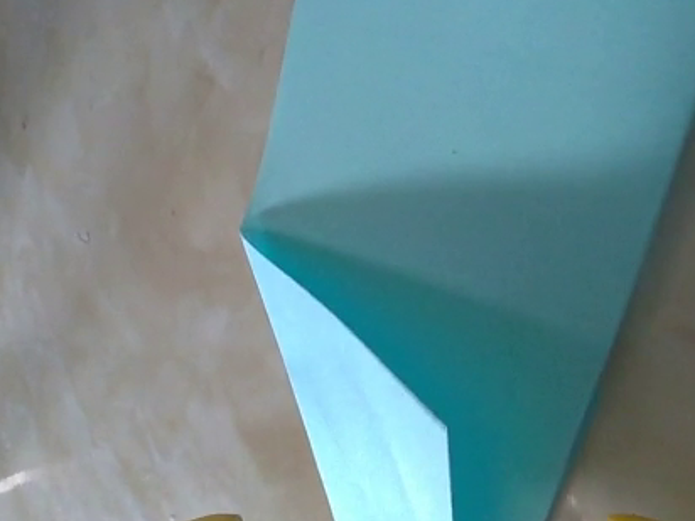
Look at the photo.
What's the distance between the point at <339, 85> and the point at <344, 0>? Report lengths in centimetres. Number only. 1.9
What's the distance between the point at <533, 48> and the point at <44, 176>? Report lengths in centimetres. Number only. 18.4
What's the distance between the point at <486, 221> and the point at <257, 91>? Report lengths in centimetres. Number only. 7.5
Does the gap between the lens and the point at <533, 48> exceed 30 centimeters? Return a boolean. false
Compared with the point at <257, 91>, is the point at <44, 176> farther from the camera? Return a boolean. true
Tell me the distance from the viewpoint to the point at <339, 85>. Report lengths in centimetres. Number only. 15.4
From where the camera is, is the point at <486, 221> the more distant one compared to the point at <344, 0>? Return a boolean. false
